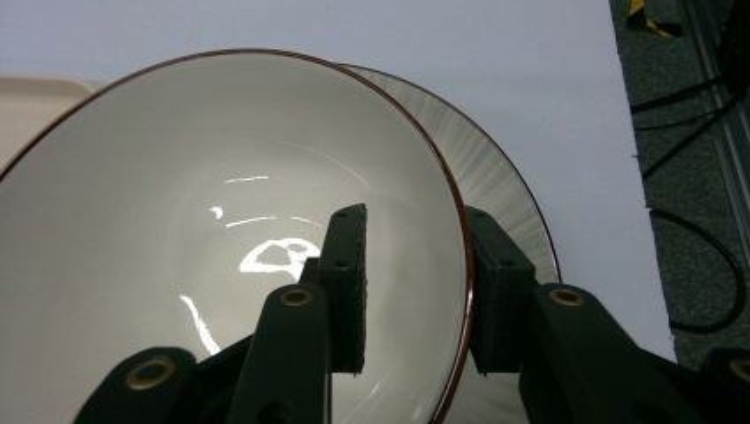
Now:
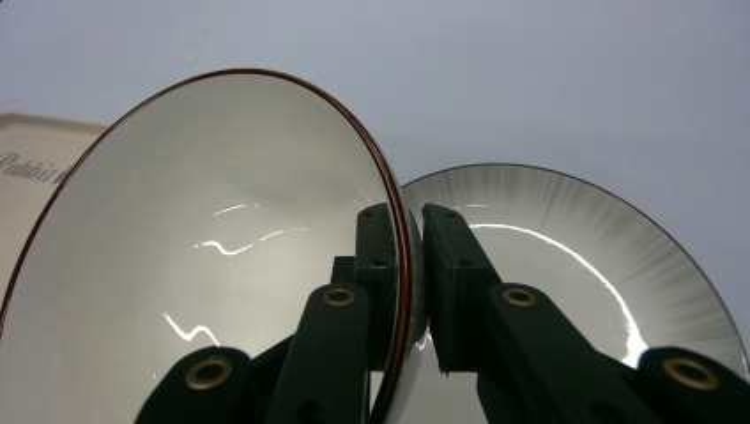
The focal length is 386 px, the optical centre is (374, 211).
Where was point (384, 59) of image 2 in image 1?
out of view
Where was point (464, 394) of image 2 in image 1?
hidden
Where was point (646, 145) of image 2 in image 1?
[476, 38]
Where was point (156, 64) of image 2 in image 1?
out of view
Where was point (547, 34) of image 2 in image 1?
out of view
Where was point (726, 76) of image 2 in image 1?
out of view
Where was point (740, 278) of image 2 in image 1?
[570, 178]
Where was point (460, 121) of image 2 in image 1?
[264, 27]
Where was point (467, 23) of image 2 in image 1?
out of view
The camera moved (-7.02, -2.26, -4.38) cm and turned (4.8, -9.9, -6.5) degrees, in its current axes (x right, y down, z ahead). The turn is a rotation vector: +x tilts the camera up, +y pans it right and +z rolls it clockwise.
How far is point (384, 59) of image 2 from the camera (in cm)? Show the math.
In image 1: out of view, so can't triangulate
Depth ~ 30.5 cm
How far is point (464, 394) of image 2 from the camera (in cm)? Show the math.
In image 1: hidden, so can't triangulate
Depth ~ 18.2 cm
